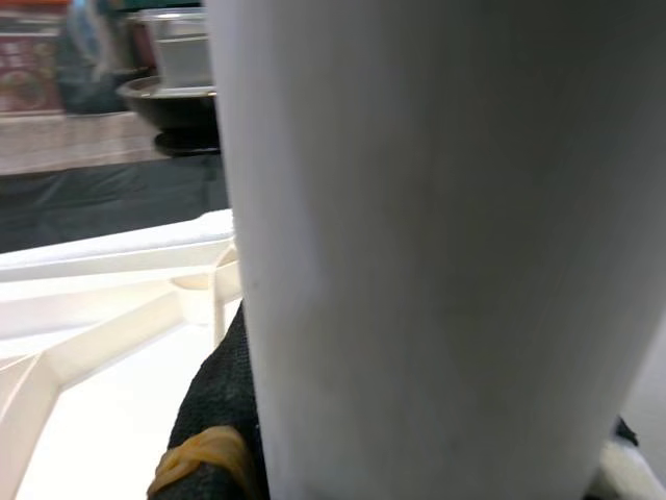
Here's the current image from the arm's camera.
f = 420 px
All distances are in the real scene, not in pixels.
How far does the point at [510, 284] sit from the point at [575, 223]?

Roughly 0.9 centimeters

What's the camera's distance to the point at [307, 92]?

Roughly 4.2 centimeters

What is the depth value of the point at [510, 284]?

Roughly 4.7 centimeters

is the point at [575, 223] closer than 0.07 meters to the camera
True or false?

True

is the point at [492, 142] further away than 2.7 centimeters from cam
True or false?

True

